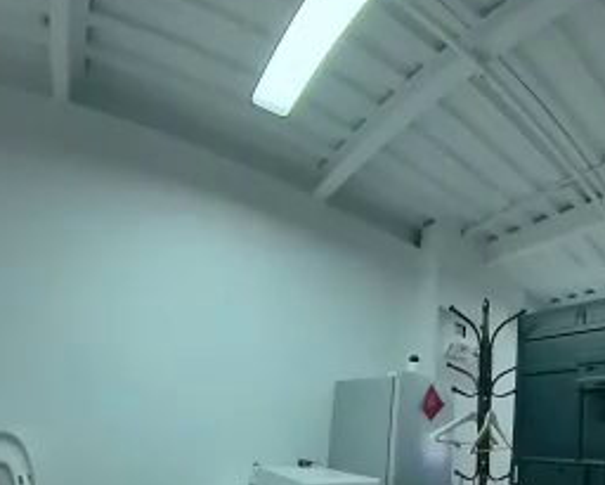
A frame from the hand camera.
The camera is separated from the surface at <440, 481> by 1.5m.
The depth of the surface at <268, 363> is 2.0m.
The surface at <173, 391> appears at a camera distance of 1.8m.
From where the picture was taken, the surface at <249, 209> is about 2.4m away.
